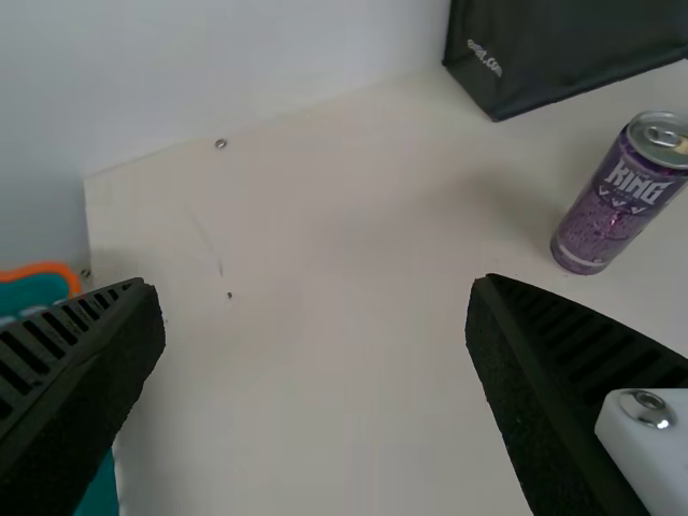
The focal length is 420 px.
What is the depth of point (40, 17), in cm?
36.0
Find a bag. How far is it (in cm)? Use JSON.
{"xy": [521, 56], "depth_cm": 43.9}
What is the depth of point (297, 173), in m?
0.480
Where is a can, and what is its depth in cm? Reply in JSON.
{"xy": [641, 174], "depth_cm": 28.4}
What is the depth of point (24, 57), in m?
0.378
